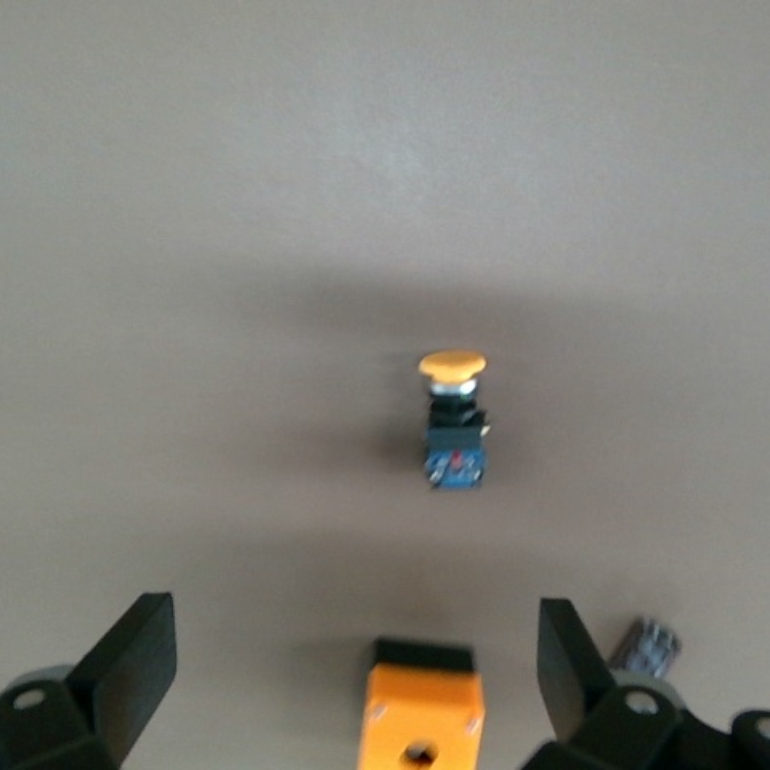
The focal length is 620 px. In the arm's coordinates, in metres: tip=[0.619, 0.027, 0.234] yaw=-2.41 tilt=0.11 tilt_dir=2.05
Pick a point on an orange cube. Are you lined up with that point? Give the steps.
Orange cube: pixel (425, 722)
Going straight down, the gripper lands at: (392, 400)
Offset right in the image ≈ 0.019 m
Offset up in the image ≈ -0.194 m
Image right, in the arm's axes = (cos(yaw), sin(yaw)) = (cos(-2.41), sin(-2.41)) = (-0.744, -0.668)
Image up, in the arm's axes = (-sin(yaw), cos(yaw)) = (0.668, -0.744)
Move = offset right × image right + offset up × image up = 0.019 × (-0.744, -0.668) + (-0.194) × (0.668, -0.744) = (-0.144, 0.132) m
Goal = tip + move = (0.619, 0.027) + (-0.144, 0.132) = (0.475, 0.159) m
Distance to move = √((-0.144)² + 0.132²) = 0.195 m
Lined up (within 0.02 m)? 0.195 ≥ 0.02, so no
